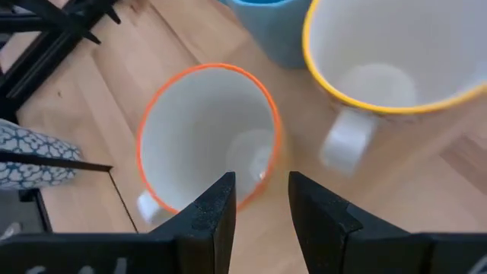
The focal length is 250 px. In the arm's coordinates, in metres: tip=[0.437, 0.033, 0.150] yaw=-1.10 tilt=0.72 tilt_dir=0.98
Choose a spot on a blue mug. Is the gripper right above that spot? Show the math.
Blue mug: at (271, 18)
Where the gripper would land: (313, 193)
Gap right in the image: about -0.002 m
Gap up in the image: about 0.106 m
Image right, in the arm's axes = (cos(yaw), sin(yaw)) = (cos(-1.10), sin(-1.10)) = (0.454, -0.891)
Image up, in the arm's axes = (-sin(yaw), cos(yaw)) = (0.891, 0.454)
Move = gap right * image right + gap up * image up = -0.002 * (0.454, -0.891) + 0.106 * (0.891, 0.454) = (0.094, 0.050) m
New position = tip + move = (0.437, 0.033) + (0.094, 0.050) = (0.531, 0.083) m
Distance to move = sqrt(0.094^2 + 0.050^2) = 0.106 m
Lined up (within 0.02 m)? 0.106 >= 0.02, so no
